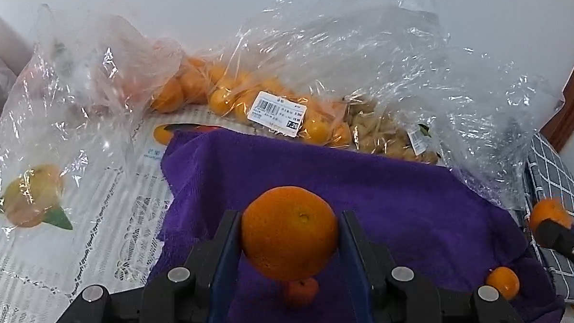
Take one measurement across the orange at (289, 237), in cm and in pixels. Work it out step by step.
Physical span ~ 3.9 cm
Opposite edges: (289, 185), (289, 282)
Span in pixels = 282 - 185 = 97 px
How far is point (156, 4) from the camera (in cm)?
33.0
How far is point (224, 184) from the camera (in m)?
0.230
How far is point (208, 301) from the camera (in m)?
0.071
